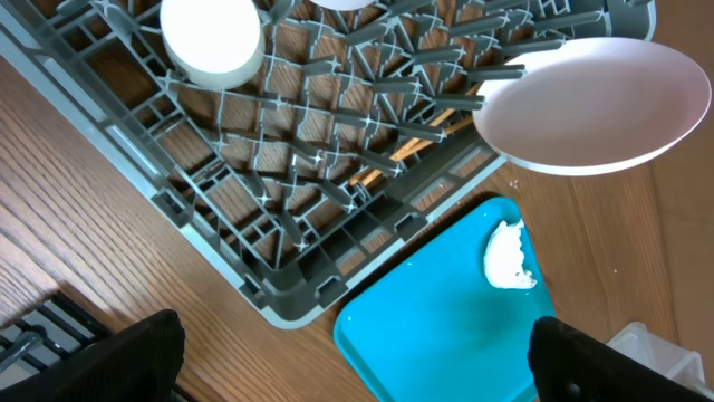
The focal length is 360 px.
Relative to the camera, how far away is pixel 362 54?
1.183 feet

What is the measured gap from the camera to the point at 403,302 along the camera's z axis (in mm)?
483

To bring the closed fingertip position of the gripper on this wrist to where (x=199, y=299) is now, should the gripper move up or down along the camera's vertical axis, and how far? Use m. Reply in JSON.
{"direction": "down", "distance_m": 0.069}

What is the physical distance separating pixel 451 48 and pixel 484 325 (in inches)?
16.47

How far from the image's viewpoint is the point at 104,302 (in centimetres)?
34.7

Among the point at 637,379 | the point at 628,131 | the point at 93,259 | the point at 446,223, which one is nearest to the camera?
the point at 637,379

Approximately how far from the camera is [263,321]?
41.5 centimetres

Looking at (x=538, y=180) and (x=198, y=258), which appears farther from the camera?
(x=538, y=180)

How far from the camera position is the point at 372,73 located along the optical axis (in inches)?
14.49

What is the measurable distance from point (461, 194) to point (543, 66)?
0.565 ft

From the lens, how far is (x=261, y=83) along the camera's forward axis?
1.122ft

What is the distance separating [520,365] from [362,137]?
19.63 inches

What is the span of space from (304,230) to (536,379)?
314 millimetres

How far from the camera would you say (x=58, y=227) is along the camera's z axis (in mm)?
316

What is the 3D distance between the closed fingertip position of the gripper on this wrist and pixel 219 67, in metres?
0.196

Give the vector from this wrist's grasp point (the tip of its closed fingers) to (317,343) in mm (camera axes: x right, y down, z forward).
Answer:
(-50, 142, 355)

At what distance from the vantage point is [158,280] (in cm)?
36.0

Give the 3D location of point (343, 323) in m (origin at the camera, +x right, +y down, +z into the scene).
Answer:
(-0.019, 0.151, 0.452)

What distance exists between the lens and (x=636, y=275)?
2.225 ft

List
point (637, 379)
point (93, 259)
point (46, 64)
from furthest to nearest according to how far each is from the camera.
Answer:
point (93, 259)
point (46, 64)
point (637, 379)

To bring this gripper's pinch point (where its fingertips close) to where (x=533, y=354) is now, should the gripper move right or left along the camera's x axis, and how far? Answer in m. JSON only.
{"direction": "right", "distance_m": 0.047}

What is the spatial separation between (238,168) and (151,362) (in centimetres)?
29.0

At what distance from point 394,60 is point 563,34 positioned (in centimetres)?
21.7

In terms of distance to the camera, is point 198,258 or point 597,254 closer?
point 198,258

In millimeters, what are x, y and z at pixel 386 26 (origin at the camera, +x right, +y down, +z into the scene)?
(24, -145, 298)

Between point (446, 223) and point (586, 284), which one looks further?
point (586, 284)

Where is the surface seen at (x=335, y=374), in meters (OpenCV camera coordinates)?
(-0.030, 0.227, 0.475)
